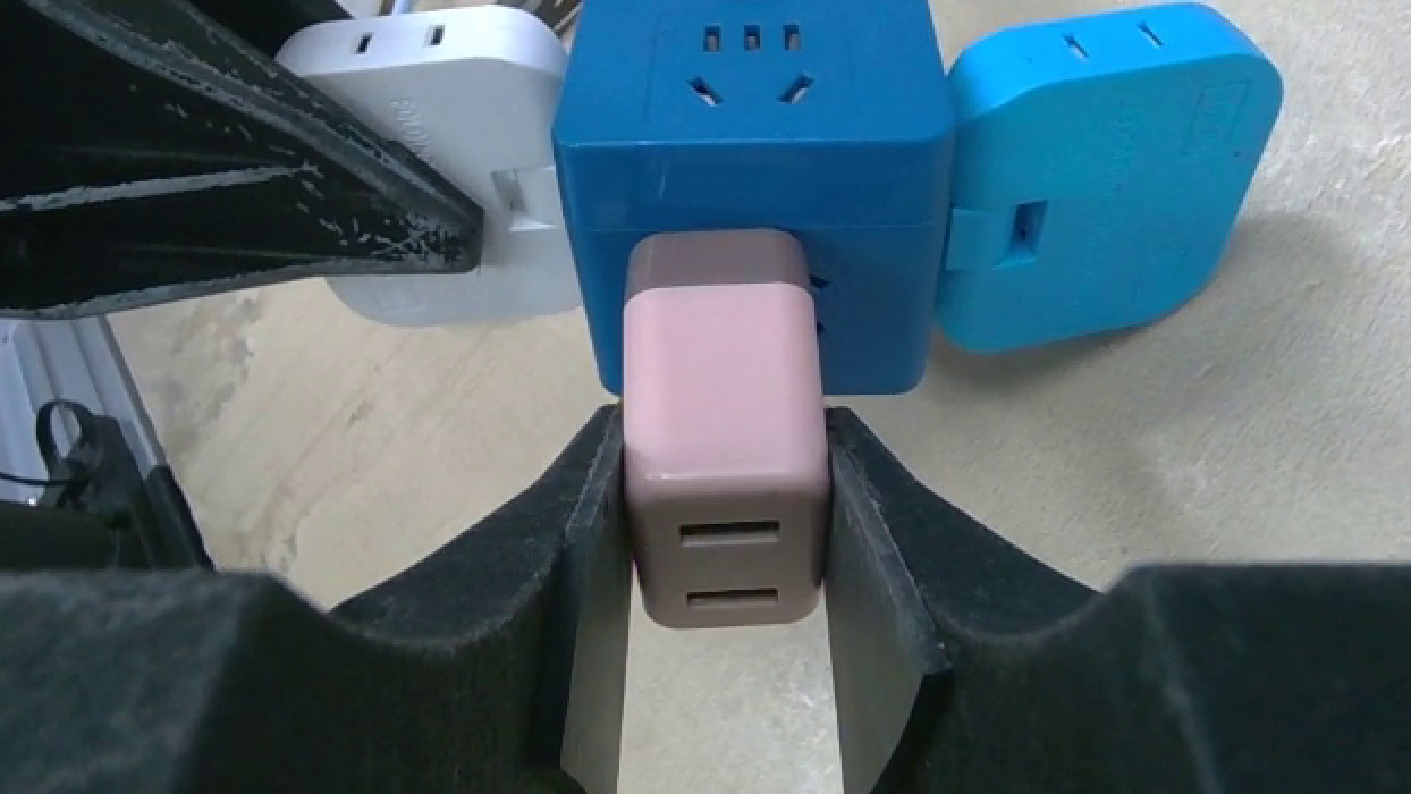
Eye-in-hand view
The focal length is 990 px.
Prompt: If I tell you to grab whichever is farther right in the image, which do you take, the pink plug located at 722,414 or the white plug located at 448,78?
Response: the pink plug

Prompt: From the camera's view, to catch the pink plug located at 722,414 before it topples sideways into the white plug located at 448,78, put the support on its right or left side?
Response: left

Prompt: Reading the image from its top edge downward, does the blue cube socket located at 756,103 come before the pink plug located at 722,414?
Response: yes

